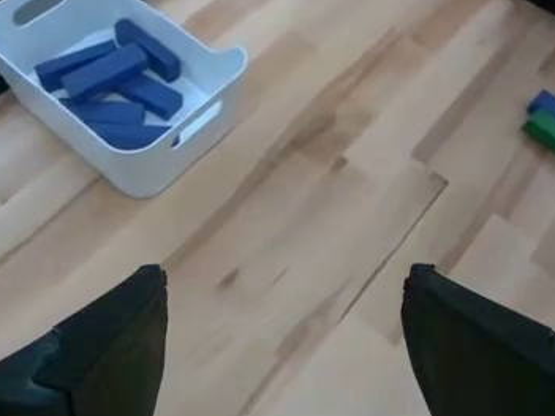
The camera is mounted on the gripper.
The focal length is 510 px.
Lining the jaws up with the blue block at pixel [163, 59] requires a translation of 3.2 inches left and 0.6 inches up.
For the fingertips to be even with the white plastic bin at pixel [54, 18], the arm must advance 15.4 inches.
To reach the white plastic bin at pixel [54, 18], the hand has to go left.
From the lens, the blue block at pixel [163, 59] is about 18.3 inches away.
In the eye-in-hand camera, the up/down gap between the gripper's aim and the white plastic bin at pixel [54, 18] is 2.0 inches up.
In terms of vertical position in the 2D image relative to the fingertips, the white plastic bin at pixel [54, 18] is further up.
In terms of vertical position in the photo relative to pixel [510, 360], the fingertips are further up.
